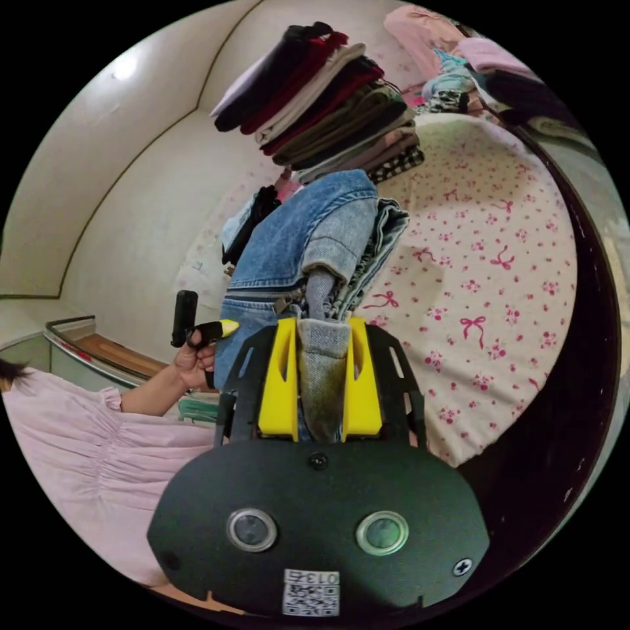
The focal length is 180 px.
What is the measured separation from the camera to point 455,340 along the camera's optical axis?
0.661 feet

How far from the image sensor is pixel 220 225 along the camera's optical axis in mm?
2291

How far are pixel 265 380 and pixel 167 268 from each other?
2.899 meters

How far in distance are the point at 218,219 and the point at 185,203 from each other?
22.61 inches

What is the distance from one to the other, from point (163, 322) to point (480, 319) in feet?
9.915

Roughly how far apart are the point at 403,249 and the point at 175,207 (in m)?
3.037

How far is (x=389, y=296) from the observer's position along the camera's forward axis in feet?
0.963

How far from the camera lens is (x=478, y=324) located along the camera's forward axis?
0.183 m

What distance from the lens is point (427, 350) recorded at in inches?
8.98

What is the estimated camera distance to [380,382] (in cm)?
7.5

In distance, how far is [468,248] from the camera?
0.216 m

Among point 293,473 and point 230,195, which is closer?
point 293,473

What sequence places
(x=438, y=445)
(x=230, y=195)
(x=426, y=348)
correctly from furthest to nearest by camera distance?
1. (x=230, y=195)
2. (x=426, y=348)
3. (x=438, y=445)

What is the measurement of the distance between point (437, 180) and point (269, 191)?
86.3cm

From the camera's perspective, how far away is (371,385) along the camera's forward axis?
0.074 meters

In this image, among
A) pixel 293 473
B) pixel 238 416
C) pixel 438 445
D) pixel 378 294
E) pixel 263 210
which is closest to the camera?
pixel 293 473

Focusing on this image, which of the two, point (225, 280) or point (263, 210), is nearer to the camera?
point (263, 210)

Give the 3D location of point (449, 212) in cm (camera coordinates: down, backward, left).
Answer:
(-19.9, -25.2, -24.6)

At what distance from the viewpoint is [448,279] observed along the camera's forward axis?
232mm

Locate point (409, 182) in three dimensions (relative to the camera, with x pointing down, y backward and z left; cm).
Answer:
(-34.9, -35.0, -23.4)

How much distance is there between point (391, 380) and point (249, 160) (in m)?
3.776

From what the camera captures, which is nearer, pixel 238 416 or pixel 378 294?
pixel 238 416

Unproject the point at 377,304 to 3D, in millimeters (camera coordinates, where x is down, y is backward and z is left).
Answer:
(-28, -305, -106)
